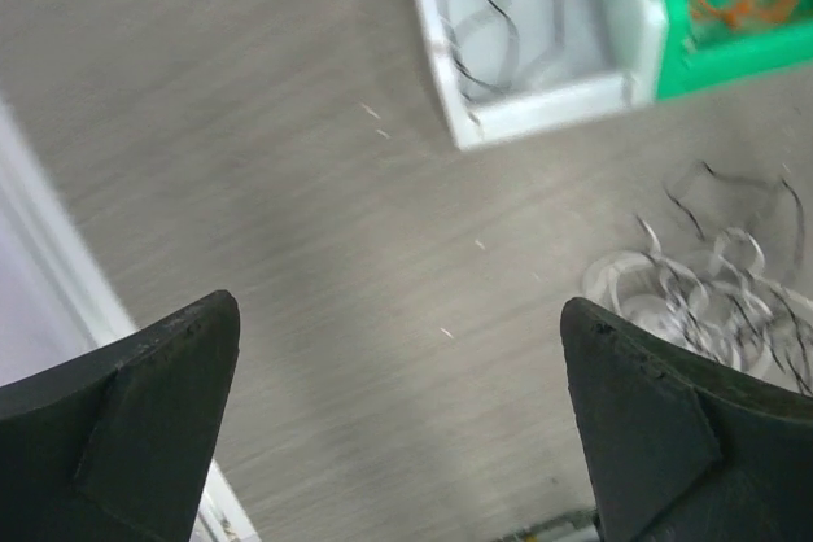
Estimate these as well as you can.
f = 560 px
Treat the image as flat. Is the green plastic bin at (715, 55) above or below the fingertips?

above

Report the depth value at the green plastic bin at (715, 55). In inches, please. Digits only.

12.3

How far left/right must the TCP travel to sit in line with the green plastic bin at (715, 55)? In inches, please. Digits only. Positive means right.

6.9

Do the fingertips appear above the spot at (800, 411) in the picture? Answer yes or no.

yes

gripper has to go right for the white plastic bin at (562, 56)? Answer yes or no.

yes

